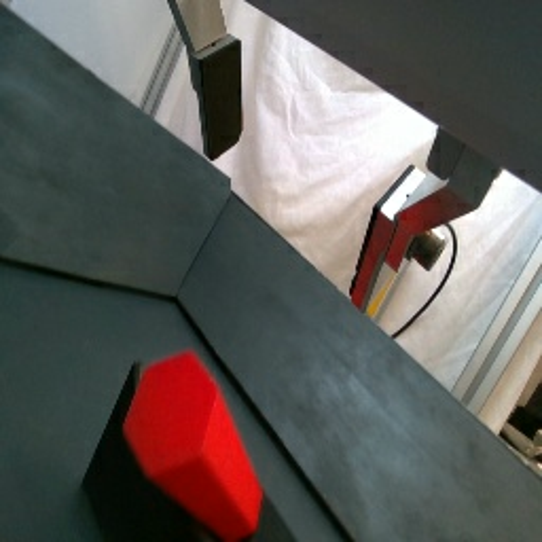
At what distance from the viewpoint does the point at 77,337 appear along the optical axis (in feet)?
1.047

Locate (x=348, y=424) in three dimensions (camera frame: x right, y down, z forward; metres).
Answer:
(0.102, 0.138, 0.402)

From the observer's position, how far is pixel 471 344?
20.03 inches

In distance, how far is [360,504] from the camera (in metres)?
0.355

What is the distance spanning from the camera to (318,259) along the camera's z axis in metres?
0.636

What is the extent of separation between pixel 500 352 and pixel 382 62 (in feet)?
1.631

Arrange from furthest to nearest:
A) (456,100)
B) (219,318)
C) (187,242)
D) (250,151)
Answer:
1. (250,151)
2. (187,242)
3. (219,318)
4. (456,100)

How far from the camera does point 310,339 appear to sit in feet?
1.541

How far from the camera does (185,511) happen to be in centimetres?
17.1

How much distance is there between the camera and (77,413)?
256mm

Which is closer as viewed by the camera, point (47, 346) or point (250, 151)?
point (47, 346)

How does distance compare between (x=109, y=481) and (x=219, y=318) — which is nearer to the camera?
(x=109, y=481)

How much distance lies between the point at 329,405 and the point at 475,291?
28.8 cm

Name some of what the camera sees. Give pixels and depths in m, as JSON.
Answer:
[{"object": "fixture", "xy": [189, 432], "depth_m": 0.132}]

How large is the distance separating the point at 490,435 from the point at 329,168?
1.386 feet

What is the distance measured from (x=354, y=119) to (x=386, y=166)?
111 mm

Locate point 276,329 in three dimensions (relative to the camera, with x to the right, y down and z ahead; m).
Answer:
(0.017, 0.060, 0.479)

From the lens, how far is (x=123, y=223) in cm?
44.5
